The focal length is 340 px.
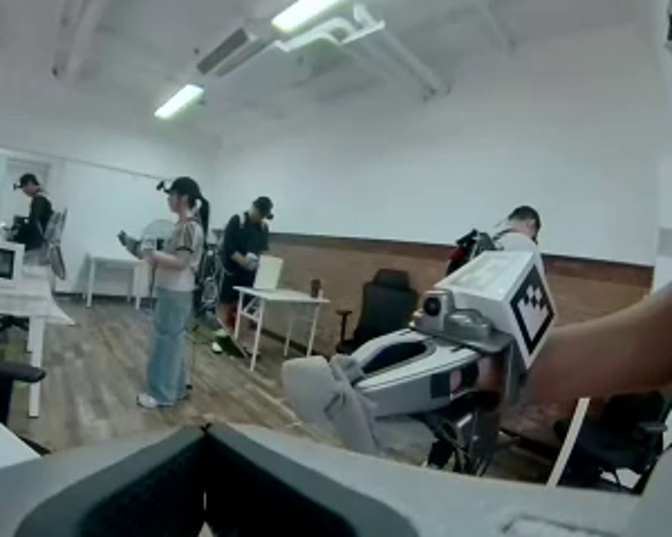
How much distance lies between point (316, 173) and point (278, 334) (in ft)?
6.592

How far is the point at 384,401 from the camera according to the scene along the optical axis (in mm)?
223

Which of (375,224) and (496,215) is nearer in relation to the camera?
(496,215)

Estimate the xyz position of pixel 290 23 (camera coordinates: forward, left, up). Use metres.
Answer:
(2.215, 0.220, 1.833)

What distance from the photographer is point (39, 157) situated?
3260 millimetres

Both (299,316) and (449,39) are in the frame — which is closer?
(449,39)

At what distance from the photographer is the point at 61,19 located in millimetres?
2250

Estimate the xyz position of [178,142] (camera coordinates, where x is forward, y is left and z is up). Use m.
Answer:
(4.718, 2.389, 2.046)

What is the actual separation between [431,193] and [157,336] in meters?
2.611

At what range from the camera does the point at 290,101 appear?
166.86 inches

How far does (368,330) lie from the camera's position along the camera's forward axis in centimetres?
333.1

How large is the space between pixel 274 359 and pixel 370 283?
4.239ft

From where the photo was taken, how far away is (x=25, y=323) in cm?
229.9

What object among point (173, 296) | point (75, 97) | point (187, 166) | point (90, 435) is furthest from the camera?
point (187, 166)

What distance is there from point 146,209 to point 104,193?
70.3 centimetres

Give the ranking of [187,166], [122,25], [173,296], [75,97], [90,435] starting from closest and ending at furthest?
[90,435]
[173,296]
[122,25]
[75,97]
[187,166]

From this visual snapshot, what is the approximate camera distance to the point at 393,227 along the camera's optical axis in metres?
3.426

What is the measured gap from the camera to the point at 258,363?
335.5 centimetres

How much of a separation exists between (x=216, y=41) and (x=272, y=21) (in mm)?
1421

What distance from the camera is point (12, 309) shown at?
45.23 inches

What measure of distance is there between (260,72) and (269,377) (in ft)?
11.163

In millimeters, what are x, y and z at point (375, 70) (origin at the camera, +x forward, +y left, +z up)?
(2778, -425, 1678)
